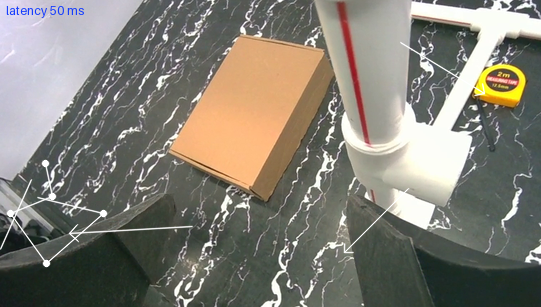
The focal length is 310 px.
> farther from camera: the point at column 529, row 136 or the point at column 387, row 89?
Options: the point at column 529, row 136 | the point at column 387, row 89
the point at column 529, row 136
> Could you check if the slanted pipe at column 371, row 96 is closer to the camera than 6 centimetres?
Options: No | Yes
No
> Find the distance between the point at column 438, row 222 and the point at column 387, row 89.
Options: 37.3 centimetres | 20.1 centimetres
37.3 centimetres
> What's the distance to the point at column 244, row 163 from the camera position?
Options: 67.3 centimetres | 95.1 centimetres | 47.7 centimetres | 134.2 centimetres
47.7 centimetres
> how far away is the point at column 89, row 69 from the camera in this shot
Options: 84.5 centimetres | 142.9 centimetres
84.5 centimetres
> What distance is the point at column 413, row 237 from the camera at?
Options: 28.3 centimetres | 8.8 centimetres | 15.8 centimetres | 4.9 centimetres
8.8 centimetres
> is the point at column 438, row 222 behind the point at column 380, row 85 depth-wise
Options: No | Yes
Yes
